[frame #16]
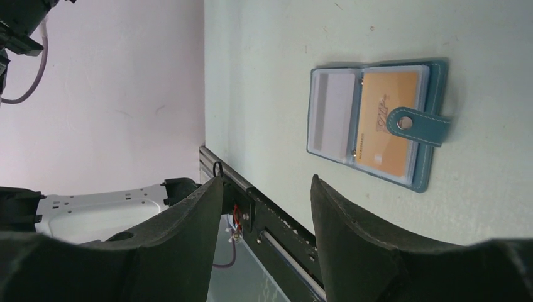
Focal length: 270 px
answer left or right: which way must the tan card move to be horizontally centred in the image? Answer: left
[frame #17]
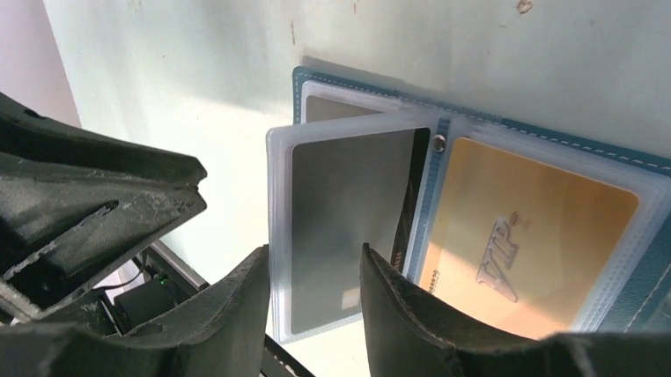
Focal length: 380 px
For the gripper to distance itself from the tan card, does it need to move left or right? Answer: left
